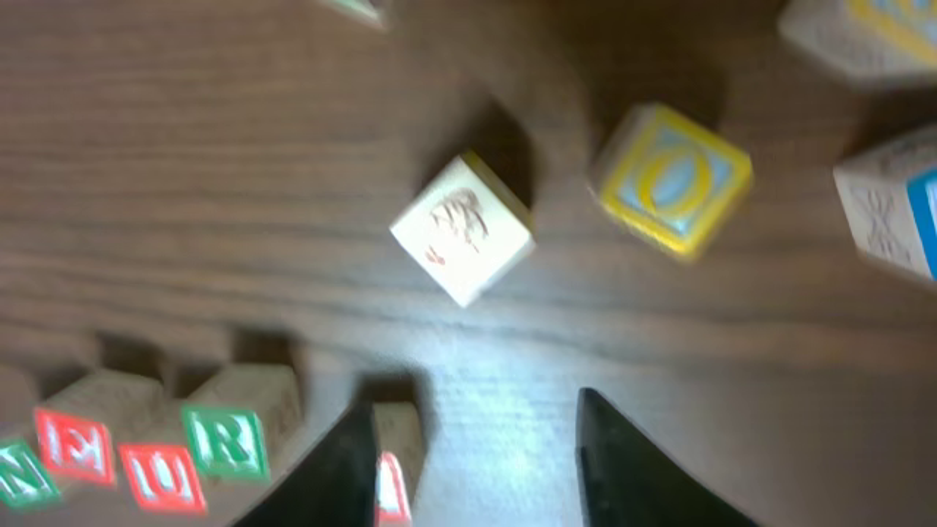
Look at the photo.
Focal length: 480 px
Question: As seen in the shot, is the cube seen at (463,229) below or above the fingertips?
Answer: above

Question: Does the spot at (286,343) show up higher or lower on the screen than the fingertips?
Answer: higher

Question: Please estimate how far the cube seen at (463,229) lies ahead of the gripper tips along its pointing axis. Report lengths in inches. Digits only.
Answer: 2.2

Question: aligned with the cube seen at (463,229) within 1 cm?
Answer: no

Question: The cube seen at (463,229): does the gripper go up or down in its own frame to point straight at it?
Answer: up

